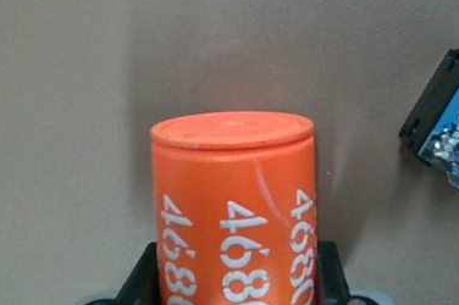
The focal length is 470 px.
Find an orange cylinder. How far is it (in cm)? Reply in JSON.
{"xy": [234, 249], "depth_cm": 11.9}
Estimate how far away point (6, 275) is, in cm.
17.0
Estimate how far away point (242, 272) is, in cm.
12.0
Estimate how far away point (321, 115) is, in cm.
15.5
